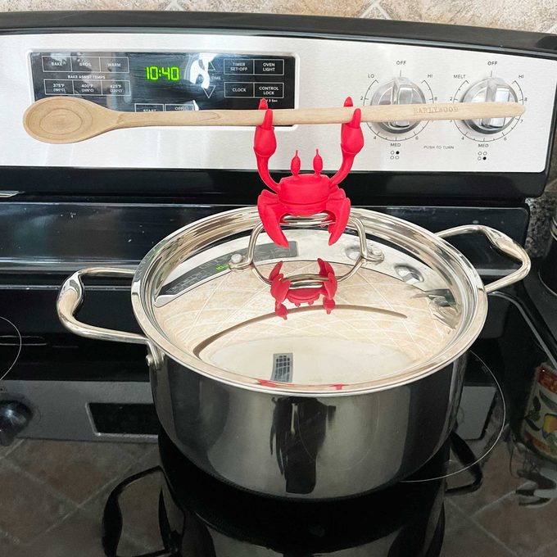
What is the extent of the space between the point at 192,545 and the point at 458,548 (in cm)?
18

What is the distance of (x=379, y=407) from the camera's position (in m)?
0.38

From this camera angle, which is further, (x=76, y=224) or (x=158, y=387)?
(x=76, y=224)

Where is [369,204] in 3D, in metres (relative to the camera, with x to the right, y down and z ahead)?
(0.10, -0.08, 0.66)

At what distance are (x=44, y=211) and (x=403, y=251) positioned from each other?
0.39 m

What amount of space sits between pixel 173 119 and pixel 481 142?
32 centimetres

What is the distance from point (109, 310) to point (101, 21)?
287mm

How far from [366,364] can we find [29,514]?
26 centimetres

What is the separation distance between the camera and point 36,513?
43 cm

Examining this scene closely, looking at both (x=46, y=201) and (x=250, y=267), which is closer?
(x=250, y=267)

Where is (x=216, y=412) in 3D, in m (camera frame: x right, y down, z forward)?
(-0.04, 0.09, 0.40)

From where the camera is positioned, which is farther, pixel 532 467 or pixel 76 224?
pixel 76 224

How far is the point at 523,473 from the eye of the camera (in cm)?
47

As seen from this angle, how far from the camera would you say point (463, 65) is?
589 mm

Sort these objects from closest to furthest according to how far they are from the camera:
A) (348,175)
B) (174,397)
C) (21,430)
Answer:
(174,397) → (21,430) → (348,175)

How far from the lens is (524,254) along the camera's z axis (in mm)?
514

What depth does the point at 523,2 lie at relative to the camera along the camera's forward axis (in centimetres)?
65

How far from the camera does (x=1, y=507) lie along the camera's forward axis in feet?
1.42

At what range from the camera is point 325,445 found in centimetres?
39

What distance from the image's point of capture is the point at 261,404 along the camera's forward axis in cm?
38

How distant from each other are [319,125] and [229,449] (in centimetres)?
34

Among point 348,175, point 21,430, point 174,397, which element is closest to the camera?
point 174,397

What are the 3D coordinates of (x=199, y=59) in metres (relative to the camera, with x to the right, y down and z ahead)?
(-0.08, -0.21, 0.58)
